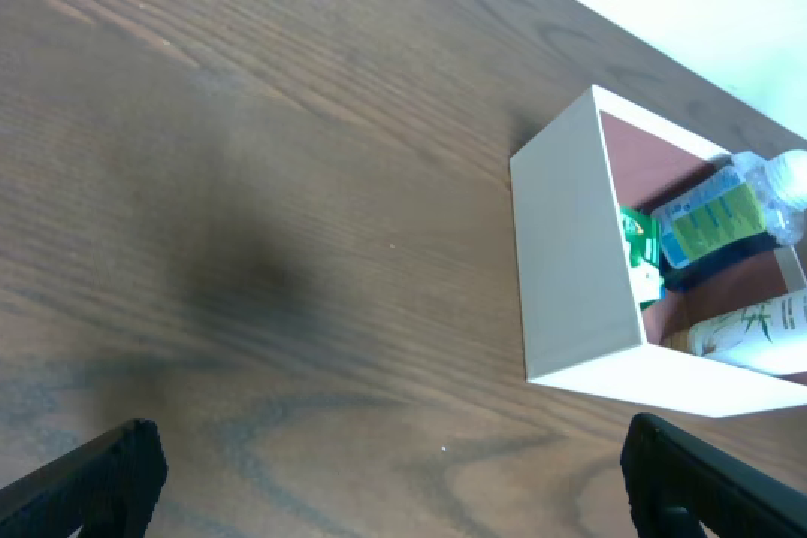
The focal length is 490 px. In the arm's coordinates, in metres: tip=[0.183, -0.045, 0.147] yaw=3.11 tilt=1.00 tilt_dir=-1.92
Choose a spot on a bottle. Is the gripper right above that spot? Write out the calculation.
Bottle: pixel (731, 218)
Going straight down, the gripper lands at: (227, 480)
Offset right in the picture ≈ 0.323 m
Offset up in the picture ≈ 0.184 m
Picture right, in the arm's axes = (cos(yaw), sin(yaw)) = (cos(3.11), sin(3.11)) = (-1.000, 0.032)
Picture up, in the arm's axes = (-sin(yaw), cos(yaw)) = (-0.032, -1.000)
Move = offset right * picture right + offset up * picture up = 0.323 * (-1.000, 0.032) + 0.184 * (-0.032, -1.000) = (-0.329, -0.174) m
New position = tip + move = (0.183, -0.045) + (-0.329, -0.174) = (-0.146, -0.219) m
Distance to move = sqrt((-0.329)^2 + (-0.174)^2) = 0.372 m
Lined up (within 0.02 m)? 0.372 >= 0.02, so no
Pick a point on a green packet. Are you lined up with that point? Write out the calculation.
Green packet: pixel (641, 226)
Going straight down, the gripper lands at: (227, 480)
Offset right in the picture ≈ 0.286 m
Offset up in the picture ≈ 0.193 m
Picture right, in the arm's axes = (cos(yaw), sin(yaw)) = (cos(3.11), sin(3.11)) = (-1.000, 0.032)
Picture up, in the arm's axes = (-sin(yaw), cos(yaw)) = (-0.032, -1.000)
Move = offset right * picture right + offset up * picture up = 0.286 * (-1.000, 0.032) + 0.193 * (-0.032, -1.000) = (-0.292, -0.184) m
New position = tip + move = (0.183, -0.045) + (-0.292, -0.184) = (-0.109, -0.229) m
Distance to move = sqrt((-0.292)^2 + (-0.184)^2) = 0.345 m
Lined up (within 0.02 m)? 0.345 >= 0.02, so no
